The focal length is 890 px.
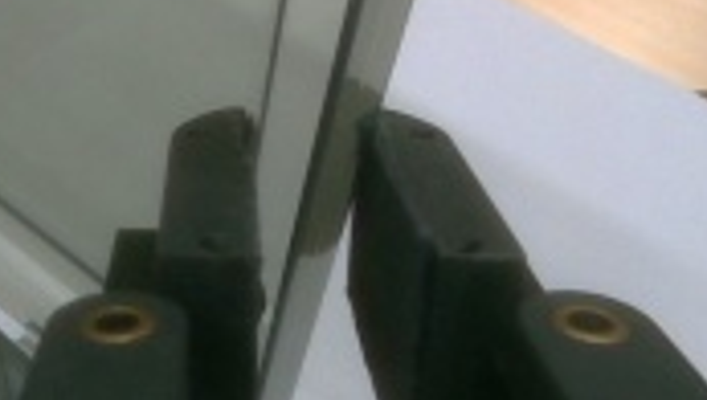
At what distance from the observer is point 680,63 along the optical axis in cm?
32.8

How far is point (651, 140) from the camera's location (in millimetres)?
272

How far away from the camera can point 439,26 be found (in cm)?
28.9

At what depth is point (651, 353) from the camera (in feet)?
0.230

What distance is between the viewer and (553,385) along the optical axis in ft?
0.216

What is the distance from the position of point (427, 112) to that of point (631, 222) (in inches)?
2.45

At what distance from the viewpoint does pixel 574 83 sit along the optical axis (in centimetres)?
28.3

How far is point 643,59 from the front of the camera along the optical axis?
32.7cm

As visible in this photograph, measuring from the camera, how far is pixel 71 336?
0.065m

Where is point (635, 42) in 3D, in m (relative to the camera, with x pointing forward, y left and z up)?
(0.332, -0.099, 0.057)

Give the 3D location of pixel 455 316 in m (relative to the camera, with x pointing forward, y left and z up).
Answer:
(0.079, -0.008, -0.010)

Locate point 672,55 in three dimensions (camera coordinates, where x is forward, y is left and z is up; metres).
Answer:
(0.331, -0.111, 0.052)

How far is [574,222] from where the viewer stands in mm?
249
